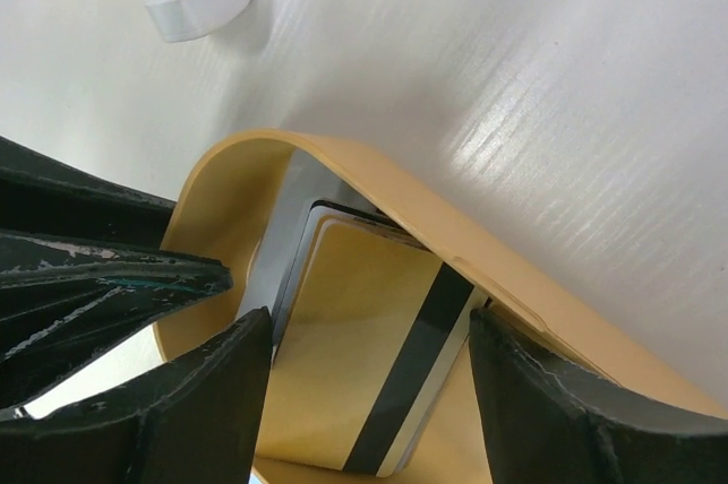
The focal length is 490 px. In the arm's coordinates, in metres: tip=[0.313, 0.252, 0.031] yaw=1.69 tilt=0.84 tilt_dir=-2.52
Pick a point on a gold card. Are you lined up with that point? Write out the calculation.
Gold card: pixel (337, 340)
Where the gripper would land if lowered straight down: (368, 316)
Offset right in the image ≈ -0.007 m
Offset up in the image ≈ -0.006 m
Image right, in the arm's axes = (cos(yaw), sin(yaw)) = (cos(1.69), sin(1.69)) = (-0.119, 0.993)
Image up, in the arm's axes = (-sin(yaw), cos(yaw)) = (-0.993, -0.119)
Move = offset right × image right + offset up × image up = -0.007 × (-0.119, 0.993) + (-0.006) × (-0.993, -0.119) = (0.007, -0.006) m
Goal = tip + move = (0.313, 0.252) + (0.007, -0.006) = (0.320, 0.246) m
Distance to move = √(0.007² + (-0.006)²) = 0.009 m
Lined up (within 0.02 m)? 0.009 < 0.02, so yes
